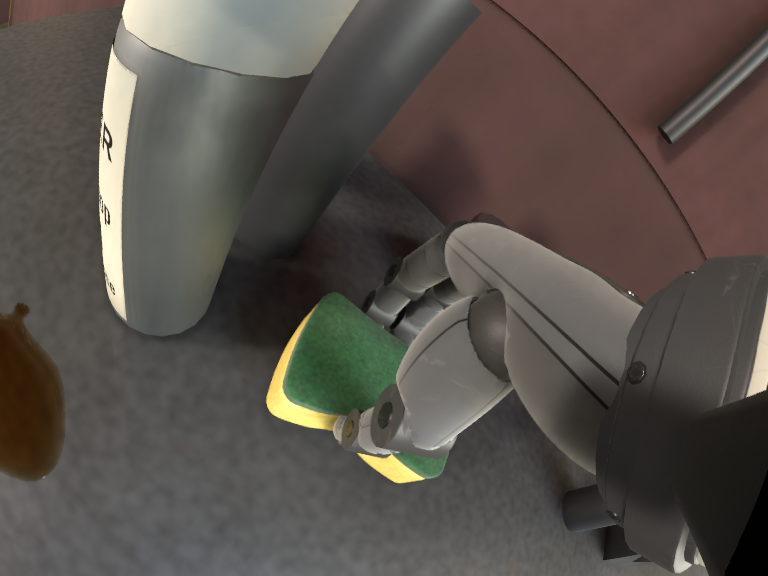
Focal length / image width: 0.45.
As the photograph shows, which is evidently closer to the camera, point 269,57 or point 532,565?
point 269,57

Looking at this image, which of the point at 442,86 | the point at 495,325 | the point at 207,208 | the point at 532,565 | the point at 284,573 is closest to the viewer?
the point at 495,325

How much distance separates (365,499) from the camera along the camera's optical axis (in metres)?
0.18

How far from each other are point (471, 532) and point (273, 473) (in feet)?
0.50

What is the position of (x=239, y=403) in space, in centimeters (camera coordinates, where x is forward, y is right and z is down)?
(17.3, -7.9, 6.3)

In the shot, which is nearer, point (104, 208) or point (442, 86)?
point (104, 208)

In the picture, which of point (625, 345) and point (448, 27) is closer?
point (625, 345)

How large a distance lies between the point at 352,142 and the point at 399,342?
4.29 inches

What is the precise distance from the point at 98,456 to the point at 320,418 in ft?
0.38

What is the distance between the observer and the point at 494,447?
0.865 feet

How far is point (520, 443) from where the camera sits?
0.28 metres

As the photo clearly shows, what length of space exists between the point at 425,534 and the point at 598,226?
35.2cm

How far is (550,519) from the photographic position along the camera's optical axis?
25.3 cm

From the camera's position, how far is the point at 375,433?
0.11 meters

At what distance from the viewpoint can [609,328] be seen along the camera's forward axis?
57 mm

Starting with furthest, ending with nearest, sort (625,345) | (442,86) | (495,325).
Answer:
(442,86), (495,325), (625,345)

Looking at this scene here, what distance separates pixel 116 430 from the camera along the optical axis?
0.12 metres

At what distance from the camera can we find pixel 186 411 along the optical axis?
0.503 feet

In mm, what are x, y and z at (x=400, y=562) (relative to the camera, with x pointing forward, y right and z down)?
(168, 10, 168)

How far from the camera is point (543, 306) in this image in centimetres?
7.0

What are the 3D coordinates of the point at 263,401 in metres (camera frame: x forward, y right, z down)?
(0.182, -0.068, 0.064)

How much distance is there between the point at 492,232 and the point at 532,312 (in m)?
0.04

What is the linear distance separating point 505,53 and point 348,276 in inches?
11.09
